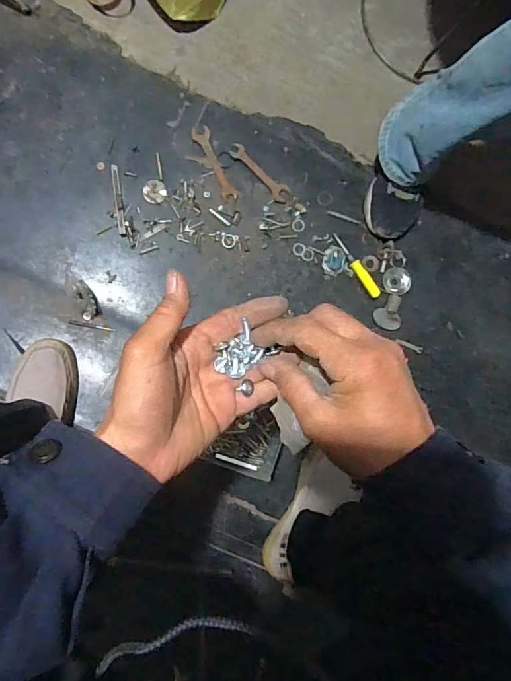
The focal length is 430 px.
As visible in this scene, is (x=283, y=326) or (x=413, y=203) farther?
(x=413, y=203)

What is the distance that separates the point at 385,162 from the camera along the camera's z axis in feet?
2.337

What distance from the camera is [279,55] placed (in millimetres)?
749

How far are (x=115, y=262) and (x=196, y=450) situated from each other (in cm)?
45.3

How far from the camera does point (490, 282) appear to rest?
2.700 feet

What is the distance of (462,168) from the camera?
744 millimetres

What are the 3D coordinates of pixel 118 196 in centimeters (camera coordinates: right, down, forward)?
(-22.2, -23.1, 66.5)

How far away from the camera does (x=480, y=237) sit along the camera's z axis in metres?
0.812

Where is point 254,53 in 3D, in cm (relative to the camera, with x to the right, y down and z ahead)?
(-0.6, -48.9, 73.7)

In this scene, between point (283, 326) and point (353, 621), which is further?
point (353, 621)

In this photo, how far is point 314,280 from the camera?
2.439 ft

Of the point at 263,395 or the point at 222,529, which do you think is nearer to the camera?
the point at 263,395

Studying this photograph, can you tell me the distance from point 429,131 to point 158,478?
581mm

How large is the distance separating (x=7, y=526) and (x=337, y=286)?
2.061 ft

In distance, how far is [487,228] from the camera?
813 mm

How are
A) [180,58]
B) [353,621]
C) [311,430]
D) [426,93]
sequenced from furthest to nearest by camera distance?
[180,58] → [426,93] → [353,621] → [311,430]

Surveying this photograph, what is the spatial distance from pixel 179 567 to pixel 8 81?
2.623 feet

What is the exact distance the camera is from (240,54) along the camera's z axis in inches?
28.75

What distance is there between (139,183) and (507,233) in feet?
2.102

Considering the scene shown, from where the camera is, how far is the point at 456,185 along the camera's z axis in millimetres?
764

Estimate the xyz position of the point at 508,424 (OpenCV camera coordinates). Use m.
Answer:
(0.418, 0.141, 0.801)

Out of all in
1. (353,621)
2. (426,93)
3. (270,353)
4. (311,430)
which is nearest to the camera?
(311,430)
